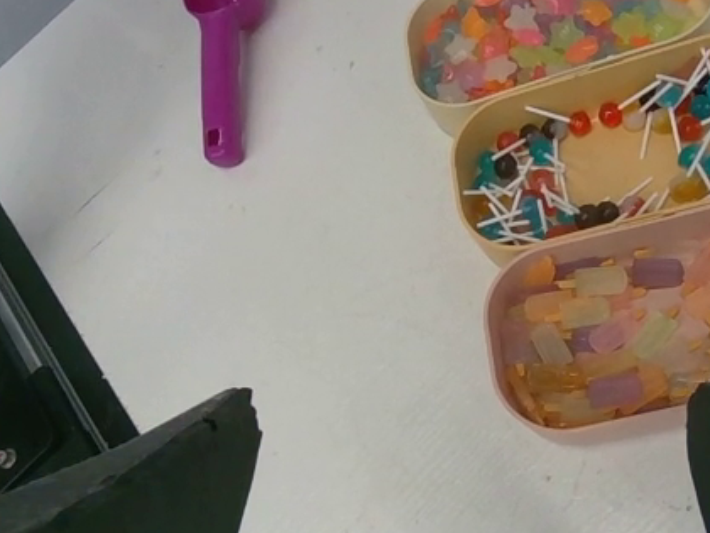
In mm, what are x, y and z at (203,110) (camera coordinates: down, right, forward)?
(-109, -103, 549)

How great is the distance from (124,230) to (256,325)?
0.490ft

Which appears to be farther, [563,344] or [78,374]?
[78,374]

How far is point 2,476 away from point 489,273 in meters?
0.352

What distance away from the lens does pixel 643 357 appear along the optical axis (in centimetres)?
35.8

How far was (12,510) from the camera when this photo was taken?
0.091m

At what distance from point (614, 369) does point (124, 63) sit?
1.596 ft

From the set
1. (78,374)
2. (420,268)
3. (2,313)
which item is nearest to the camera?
(420,268)

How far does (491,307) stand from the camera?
376 millimetres

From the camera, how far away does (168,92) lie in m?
0.617

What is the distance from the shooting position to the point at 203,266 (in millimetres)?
527

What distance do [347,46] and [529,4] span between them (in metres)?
0.148

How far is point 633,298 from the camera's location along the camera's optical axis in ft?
1.228

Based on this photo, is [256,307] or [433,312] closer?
[433,312]

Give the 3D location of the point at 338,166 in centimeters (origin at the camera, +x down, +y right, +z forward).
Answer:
(-6.7, -0.8, 51.3)

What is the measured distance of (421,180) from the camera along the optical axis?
1.574 feet

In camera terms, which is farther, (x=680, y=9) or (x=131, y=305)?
(x=131, y=305)

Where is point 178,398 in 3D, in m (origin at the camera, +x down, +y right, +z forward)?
(0.086, -0.111, 0.491)

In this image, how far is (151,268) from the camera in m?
0.547

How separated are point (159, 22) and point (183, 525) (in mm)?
608

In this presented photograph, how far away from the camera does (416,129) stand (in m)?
0.499

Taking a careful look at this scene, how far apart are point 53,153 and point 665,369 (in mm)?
514

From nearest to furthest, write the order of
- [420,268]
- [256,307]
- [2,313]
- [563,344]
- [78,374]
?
1. [563,344]
2. [420,268]
3. [256,307]
4. [78,374]
5. [2,313]
